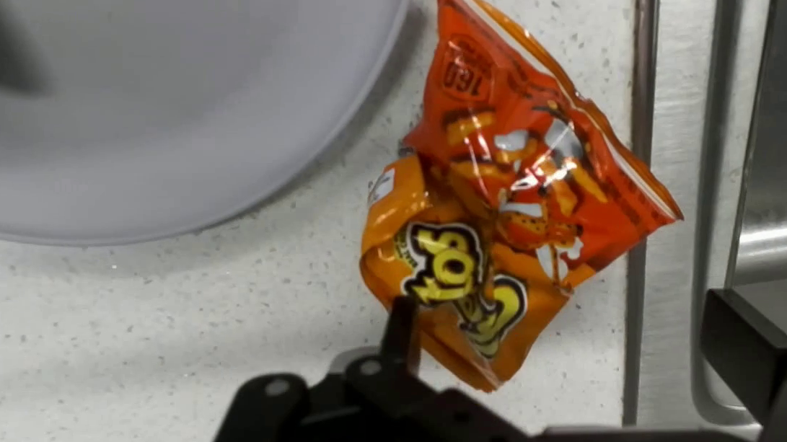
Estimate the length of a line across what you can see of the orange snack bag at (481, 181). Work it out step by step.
True size ≈ 9.2 cm
Edges: (368, 288), (576, 93)
Size in the image = √((576 − 368)² + (288 − 93)²) = 285 px
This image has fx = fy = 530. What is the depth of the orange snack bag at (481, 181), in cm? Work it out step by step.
Distance from the camera = focal length × true size / size in the image = 530 × 9.2 / 285 = 17.1 cm
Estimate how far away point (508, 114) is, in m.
0.152
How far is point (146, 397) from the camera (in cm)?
26.2
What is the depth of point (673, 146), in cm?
20.7
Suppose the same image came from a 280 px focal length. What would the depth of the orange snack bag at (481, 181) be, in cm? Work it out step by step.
Distance from the camera = focal length × true size / size in the image = 280 × 9.2 / 285 = 9.0 cm
